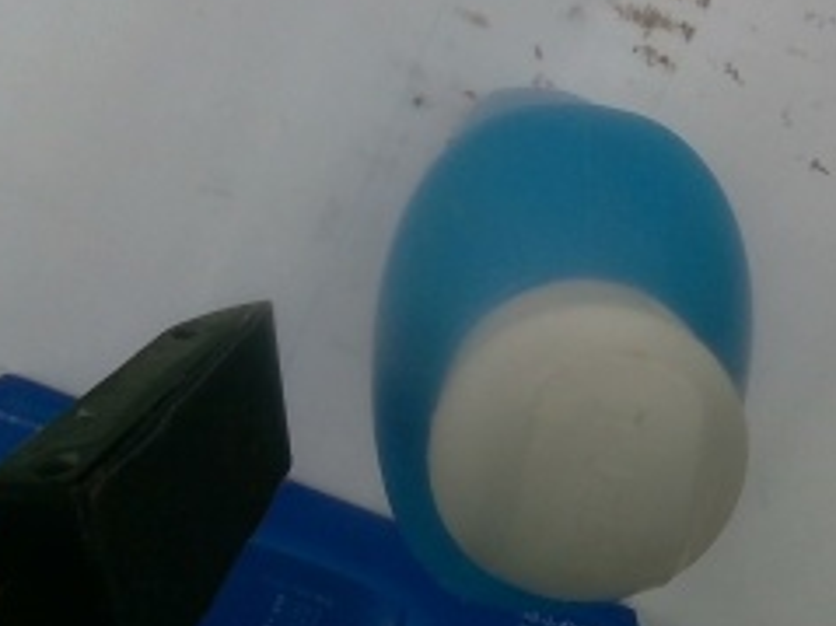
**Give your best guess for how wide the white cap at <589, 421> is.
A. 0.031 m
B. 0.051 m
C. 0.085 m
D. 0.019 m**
A

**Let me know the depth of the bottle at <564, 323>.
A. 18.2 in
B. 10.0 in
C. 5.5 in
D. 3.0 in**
D

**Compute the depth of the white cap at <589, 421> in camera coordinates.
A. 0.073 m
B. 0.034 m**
A

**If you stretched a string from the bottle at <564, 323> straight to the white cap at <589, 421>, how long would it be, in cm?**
1.0 cm.

